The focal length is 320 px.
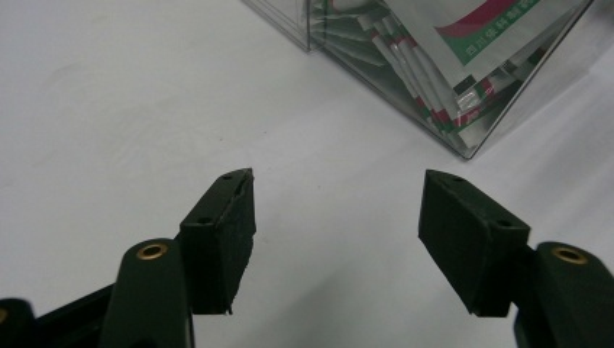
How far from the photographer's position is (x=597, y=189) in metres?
0.225

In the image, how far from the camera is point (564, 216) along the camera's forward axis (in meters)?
0.213
